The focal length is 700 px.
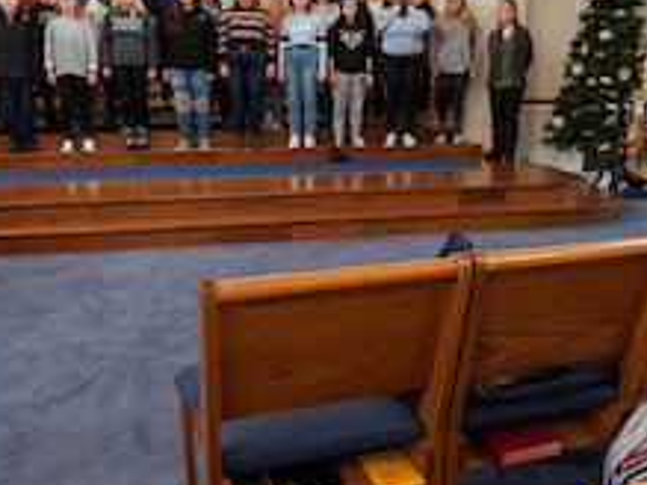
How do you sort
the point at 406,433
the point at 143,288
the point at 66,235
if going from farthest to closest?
the point at 66,235 > the point at 143,288 > the point at 406,433

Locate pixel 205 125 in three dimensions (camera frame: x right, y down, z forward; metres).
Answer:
(-1.02, -1.00, 6.10)

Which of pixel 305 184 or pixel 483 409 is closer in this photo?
pixel 483 409

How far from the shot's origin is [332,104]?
267 inches

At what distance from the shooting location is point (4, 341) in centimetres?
300

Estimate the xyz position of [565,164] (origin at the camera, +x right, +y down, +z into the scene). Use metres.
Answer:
(2.62, -0.83, 7.53)

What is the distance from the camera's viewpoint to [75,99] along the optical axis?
20.0ft

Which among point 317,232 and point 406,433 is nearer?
point 406,433

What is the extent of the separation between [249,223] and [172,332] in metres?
1.62

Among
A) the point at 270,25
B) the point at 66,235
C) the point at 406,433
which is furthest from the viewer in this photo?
the point at 270,25

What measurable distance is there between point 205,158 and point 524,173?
9.08 ft

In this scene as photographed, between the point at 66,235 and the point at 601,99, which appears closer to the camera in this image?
the point at 66,235

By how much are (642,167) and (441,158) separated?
1.82m

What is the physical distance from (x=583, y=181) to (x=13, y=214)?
4511mm

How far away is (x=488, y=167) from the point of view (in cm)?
636

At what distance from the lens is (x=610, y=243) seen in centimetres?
141

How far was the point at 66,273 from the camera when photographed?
13.2ft

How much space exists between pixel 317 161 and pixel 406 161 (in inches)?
34.7

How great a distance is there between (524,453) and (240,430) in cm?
61

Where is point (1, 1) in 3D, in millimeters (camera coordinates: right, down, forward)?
(-2443, -1821, 5391)

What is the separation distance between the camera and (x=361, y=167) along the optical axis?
6032mm

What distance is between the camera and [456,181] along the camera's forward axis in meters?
5.42

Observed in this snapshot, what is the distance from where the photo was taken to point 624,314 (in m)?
1.53
